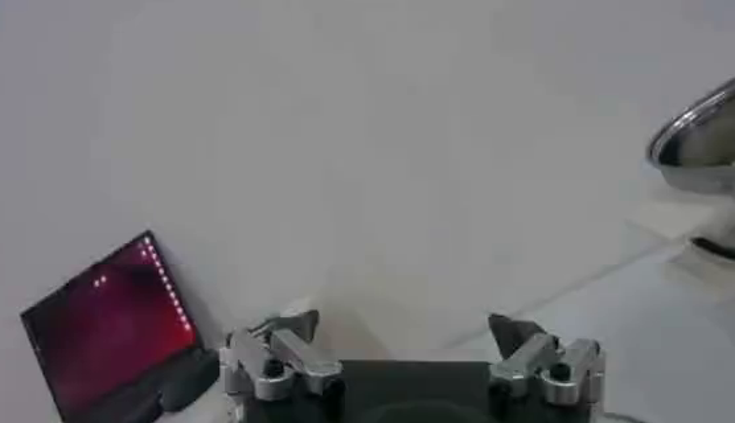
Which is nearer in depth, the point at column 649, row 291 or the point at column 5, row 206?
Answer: The point at column 649, row 291.
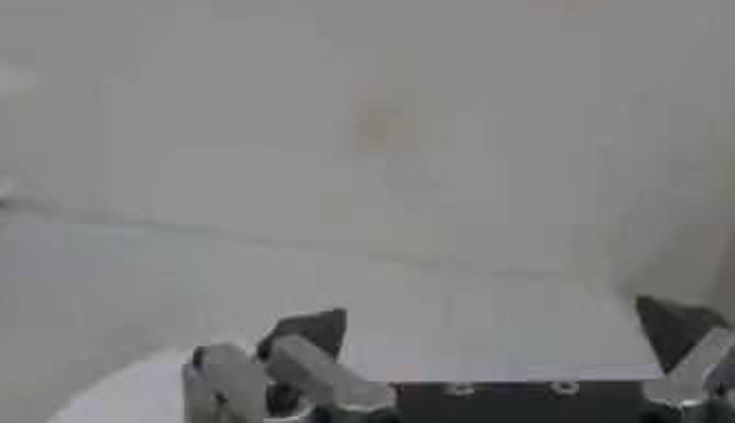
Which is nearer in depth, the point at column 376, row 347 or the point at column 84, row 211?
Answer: The point at column 376, row 347.
